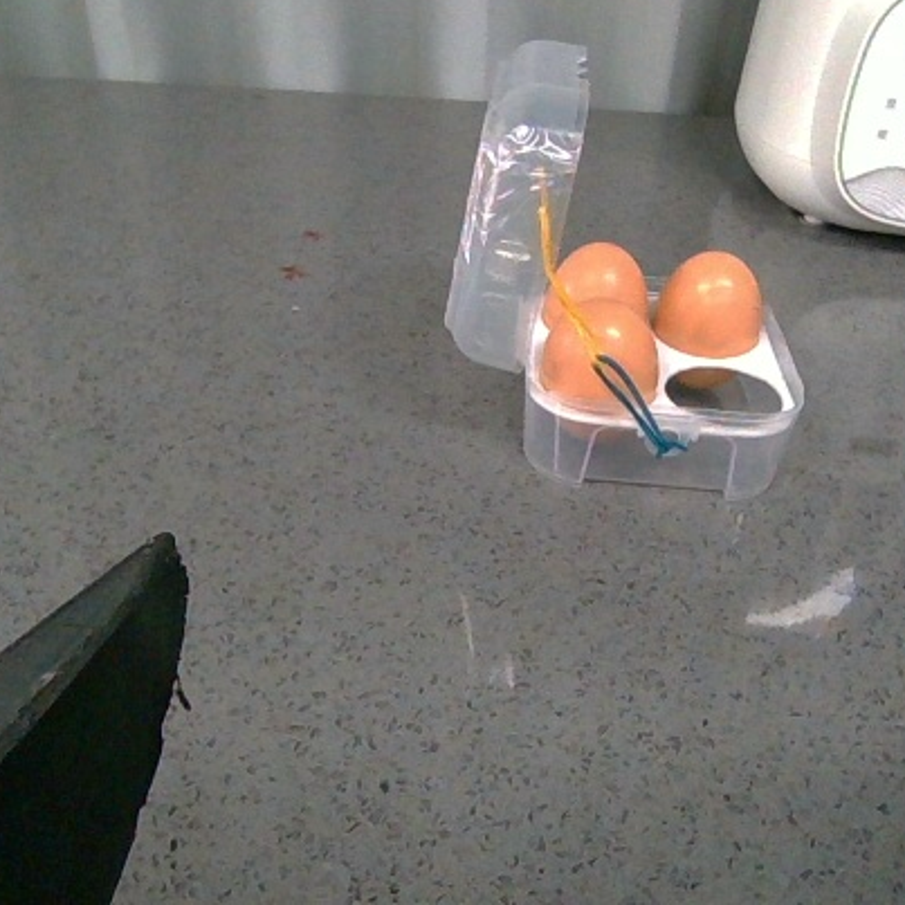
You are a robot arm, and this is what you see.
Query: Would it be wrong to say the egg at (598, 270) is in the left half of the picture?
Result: yes
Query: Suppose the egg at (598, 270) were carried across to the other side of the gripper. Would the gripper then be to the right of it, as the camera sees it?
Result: yes
